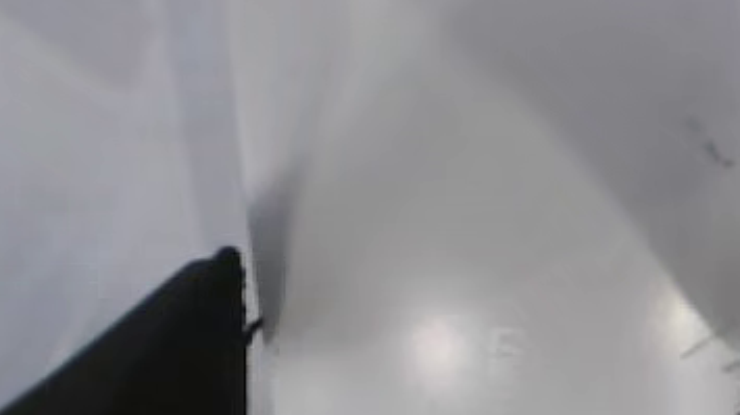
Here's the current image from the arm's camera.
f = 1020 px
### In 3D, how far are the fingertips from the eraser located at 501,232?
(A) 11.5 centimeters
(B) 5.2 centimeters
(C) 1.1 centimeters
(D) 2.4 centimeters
(C)

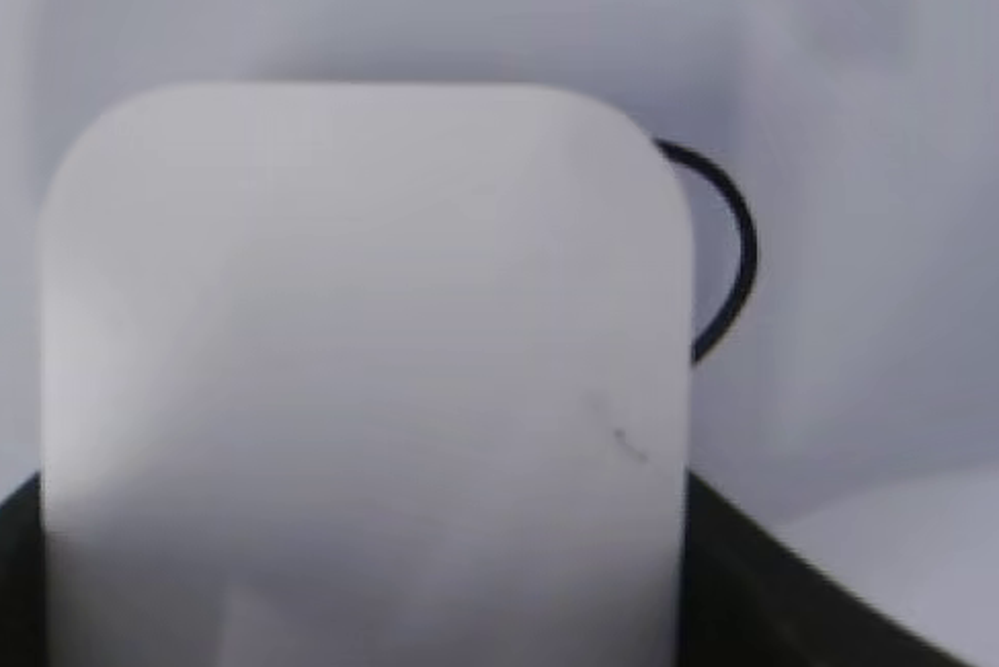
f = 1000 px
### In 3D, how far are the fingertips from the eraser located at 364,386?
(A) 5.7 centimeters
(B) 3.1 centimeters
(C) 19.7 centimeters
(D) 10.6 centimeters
(B)

